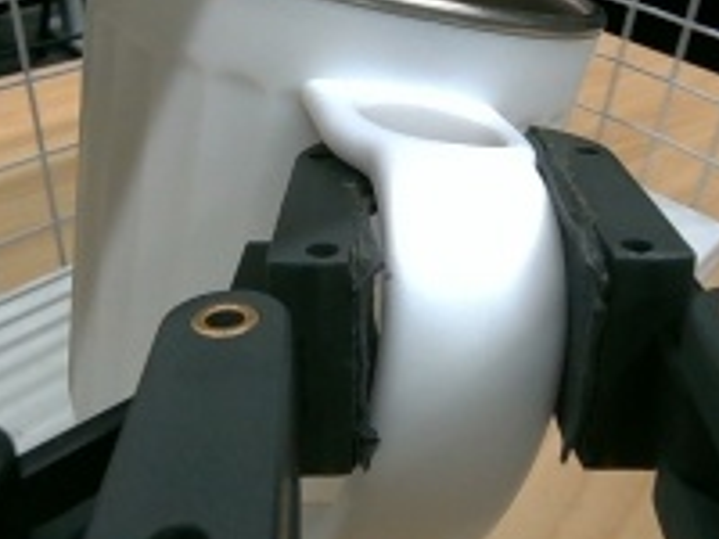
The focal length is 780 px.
Compare the white mug at (195, 123) with pixel (638, 149): which one is closer to the camera? the white mug at (195, 123)
Say how far the white mug at (195, 123) is from pixel (598, 282). Give it in millimeters. A rough figure will do. 56 mm
How far from the camera would you say pixel (41, 84) is? Give it in millimeters. A rough figure will do. 424 mm
Of pixel (404, 70) and pixel (677, 407), which one is farther from the camera? pixel (404, 70)
